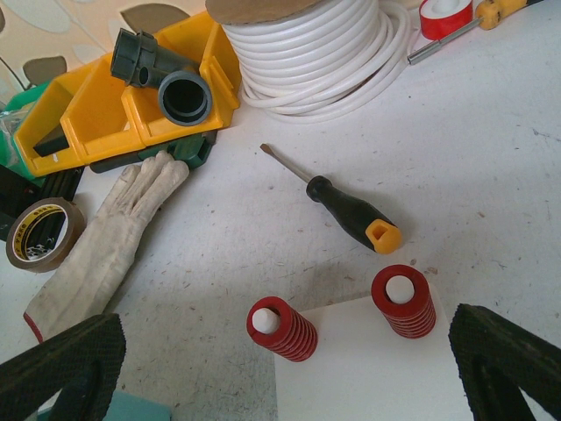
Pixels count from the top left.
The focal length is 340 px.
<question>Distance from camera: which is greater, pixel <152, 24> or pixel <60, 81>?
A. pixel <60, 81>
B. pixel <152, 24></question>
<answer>A</answer>
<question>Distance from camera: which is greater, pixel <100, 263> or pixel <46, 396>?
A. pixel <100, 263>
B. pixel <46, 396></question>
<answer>A</answer>
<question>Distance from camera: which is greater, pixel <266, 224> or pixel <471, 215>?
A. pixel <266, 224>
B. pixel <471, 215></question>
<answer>A</answer>
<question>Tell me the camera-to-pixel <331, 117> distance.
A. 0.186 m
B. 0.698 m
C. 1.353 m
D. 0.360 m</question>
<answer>D</answer>
